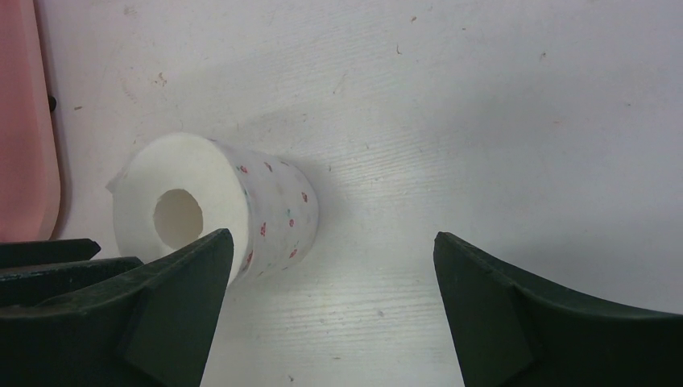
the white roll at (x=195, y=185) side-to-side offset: 3.4 inches left
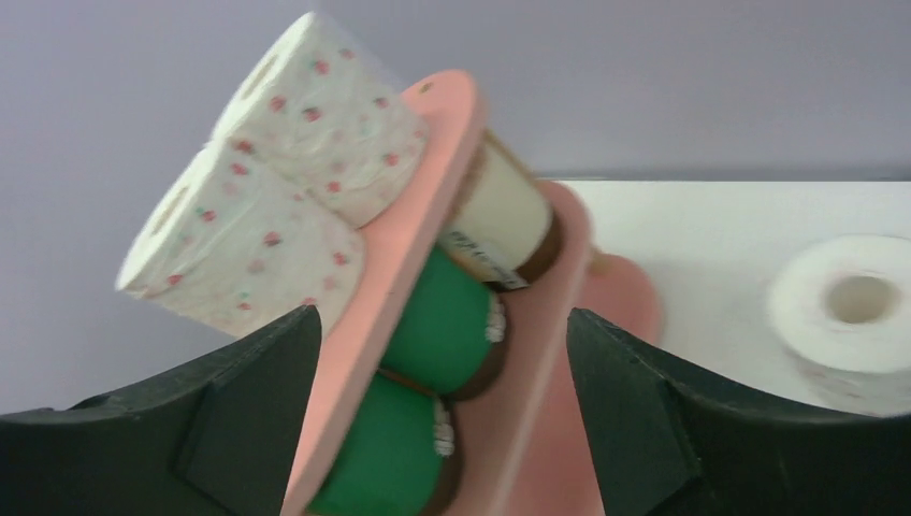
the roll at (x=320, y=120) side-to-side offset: 3.2 inches left
